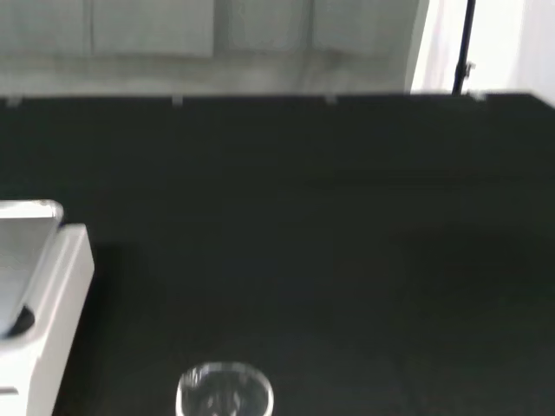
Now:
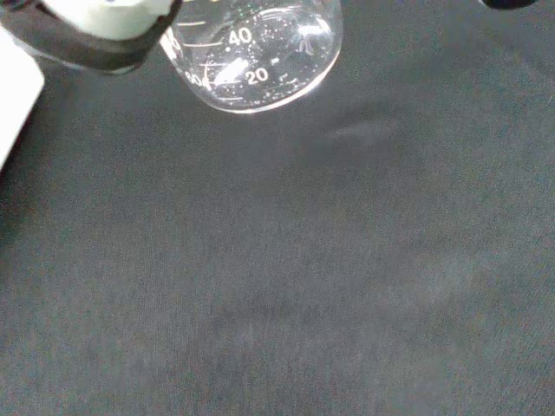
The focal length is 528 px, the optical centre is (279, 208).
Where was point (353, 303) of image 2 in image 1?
out of view
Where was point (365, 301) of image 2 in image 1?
out of view
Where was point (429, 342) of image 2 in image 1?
out of view
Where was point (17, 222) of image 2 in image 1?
[81, 404]
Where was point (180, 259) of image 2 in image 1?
out of view
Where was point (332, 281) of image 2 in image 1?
out of view
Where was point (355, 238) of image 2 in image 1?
out of view
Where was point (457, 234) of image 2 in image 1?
out of view
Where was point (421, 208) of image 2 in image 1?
out of view
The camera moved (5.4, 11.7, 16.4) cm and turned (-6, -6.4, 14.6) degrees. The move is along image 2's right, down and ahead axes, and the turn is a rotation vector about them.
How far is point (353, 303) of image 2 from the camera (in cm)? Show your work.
Same point in image 1: out of view, so can't triangulate
Estimated depth ≈ 15.8 cm
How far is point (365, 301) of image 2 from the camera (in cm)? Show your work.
Same point in image 1: out of view, so can't triangulate
Estimated depth ≈ 15.8 cm
